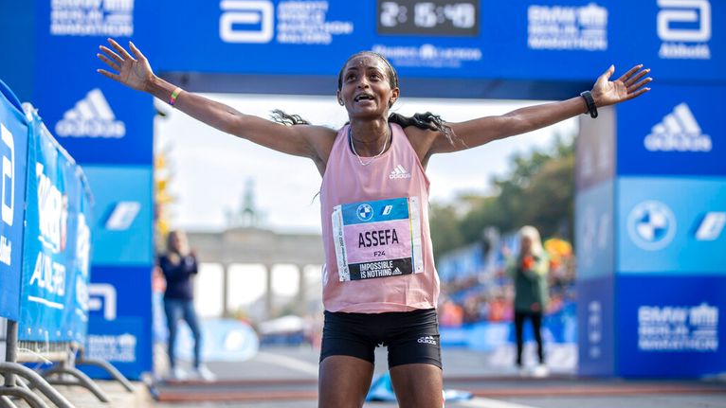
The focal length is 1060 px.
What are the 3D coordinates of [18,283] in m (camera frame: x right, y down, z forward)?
(-1.74, 0.40, 5.39)

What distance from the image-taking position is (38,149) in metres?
5.89

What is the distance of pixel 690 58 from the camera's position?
12351 millimetres

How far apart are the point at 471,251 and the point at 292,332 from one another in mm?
15438

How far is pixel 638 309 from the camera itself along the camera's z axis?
40.7 feet

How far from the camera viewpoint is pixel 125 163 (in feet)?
38.2

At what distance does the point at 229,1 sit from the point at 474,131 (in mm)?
7707

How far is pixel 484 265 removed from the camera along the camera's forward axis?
54.5 metres

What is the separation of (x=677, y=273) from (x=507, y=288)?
22879 millimetres

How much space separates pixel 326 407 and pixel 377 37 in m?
8.14

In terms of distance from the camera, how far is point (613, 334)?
1245 cm

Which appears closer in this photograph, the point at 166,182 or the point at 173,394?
the point at 173,394

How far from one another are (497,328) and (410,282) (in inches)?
938

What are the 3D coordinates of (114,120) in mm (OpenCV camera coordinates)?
(-2726, -914, 11664)

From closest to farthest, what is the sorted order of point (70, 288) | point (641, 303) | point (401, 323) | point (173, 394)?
point (401, 323) < point (70, 288) < point (173, 394) < point (641, 303)

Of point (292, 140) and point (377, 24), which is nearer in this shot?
point (292, 140)

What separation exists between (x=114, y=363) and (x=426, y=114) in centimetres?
766

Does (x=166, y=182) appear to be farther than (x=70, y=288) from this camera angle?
Yes

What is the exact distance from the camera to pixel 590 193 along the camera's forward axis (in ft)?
45.2

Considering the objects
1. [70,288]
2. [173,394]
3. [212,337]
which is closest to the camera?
[70,288]

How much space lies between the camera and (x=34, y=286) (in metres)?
5.83

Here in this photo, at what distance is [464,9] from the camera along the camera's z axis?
39.2 feet

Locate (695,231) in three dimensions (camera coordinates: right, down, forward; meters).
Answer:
(3.92, 0.32, 12.55)
